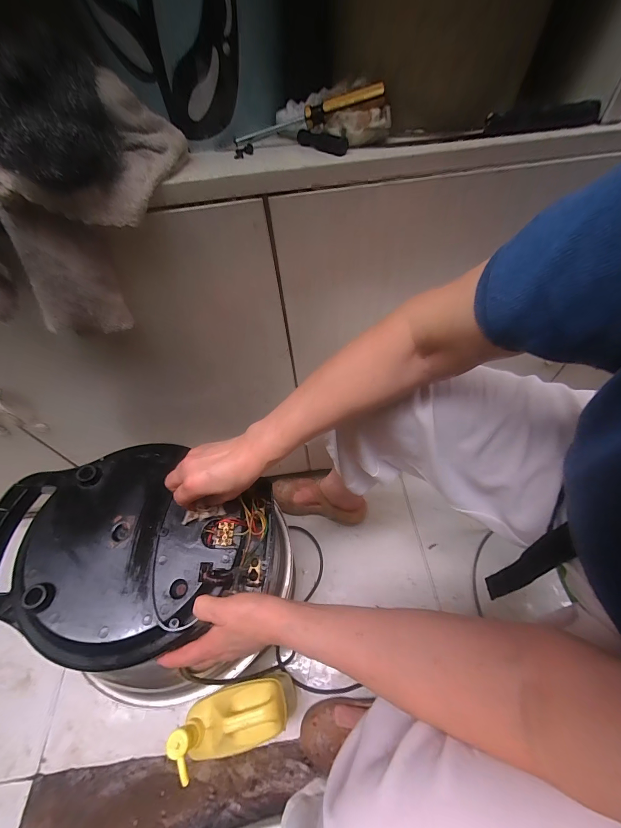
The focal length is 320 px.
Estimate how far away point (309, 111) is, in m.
0.315
